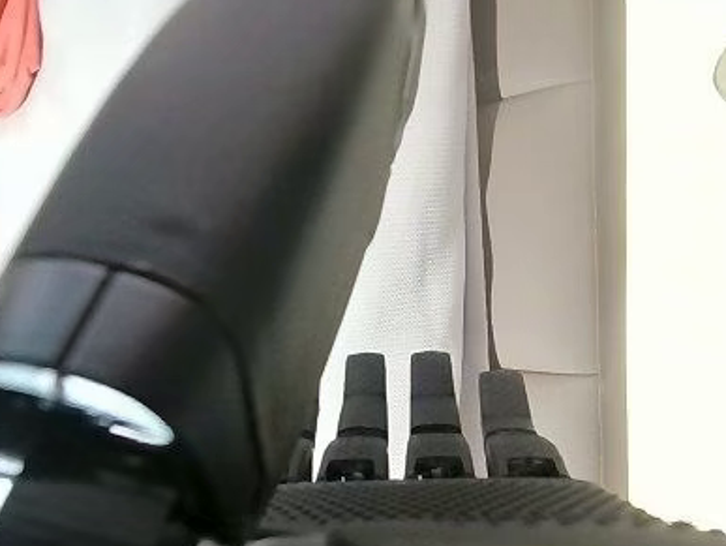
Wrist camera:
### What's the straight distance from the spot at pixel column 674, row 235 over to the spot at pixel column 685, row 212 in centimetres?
2.4 centimetres.

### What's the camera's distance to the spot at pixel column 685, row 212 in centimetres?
60.3 centimetres.

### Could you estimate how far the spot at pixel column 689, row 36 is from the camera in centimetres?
57.9 centimetres.

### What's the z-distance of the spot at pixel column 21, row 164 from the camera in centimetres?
57.0 centimetres.

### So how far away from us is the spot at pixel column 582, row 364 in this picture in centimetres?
51.4 centimetres.

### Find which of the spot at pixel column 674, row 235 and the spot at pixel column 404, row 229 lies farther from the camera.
The spot at pixel column 674, row 235.

